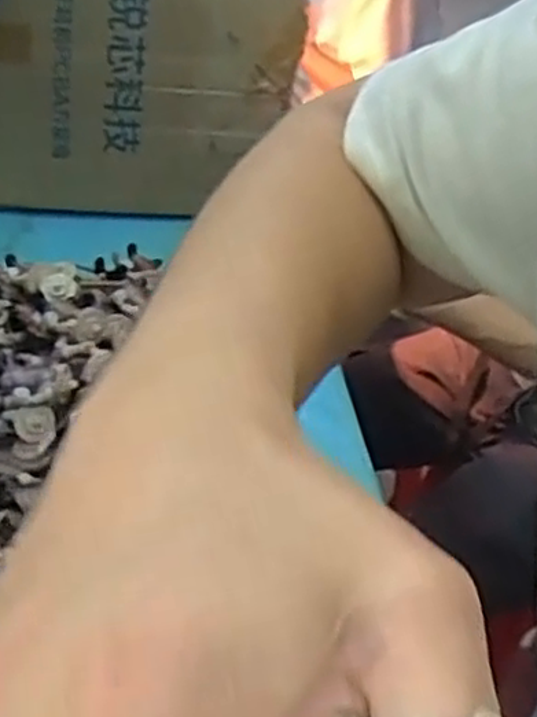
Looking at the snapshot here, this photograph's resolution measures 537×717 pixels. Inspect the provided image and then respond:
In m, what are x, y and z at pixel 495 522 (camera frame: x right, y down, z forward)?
(0.223, 0.161, 0.938)

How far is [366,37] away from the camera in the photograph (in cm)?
146.7

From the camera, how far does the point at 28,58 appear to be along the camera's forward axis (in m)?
0.93

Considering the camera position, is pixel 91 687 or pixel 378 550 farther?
pixel 378 550

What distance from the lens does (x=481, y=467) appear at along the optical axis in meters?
1.03

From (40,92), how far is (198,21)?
18.3 cm

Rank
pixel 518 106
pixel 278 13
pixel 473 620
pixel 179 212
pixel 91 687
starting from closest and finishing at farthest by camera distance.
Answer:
1. pixel 91 687
2. pixel 473 620
3. pixel 518 106
4. pixel 278 13
5. pixel 179 212

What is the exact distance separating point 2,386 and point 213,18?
1.694 feet

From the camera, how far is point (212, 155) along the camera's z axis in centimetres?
102.6

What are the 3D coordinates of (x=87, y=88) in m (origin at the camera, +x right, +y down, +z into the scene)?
(-0.193, -0.287, 0.964)

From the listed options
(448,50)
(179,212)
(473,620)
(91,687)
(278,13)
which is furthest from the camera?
(179,212)

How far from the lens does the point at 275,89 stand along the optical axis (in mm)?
1003

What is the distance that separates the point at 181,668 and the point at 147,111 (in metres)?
0.92

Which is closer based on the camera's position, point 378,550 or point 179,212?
point 378,550

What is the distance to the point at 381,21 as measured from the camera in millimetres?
1454

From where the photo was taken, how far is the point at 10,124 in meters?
0.97

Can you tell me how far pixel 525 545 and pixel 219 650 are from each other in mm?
876

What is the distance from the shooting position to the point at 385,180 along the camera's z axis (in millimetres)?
305

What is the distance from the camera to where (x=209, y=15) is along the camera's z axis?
950mm

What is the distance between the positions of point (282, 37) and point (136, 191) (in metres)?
0.24

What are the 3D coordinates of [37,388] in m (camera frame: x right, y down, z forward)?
(-0.156, 0.020, 0.626)

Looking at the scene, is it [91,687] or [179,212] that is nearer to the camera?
[91,687]

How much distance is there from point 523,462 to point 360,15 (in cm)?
79.9
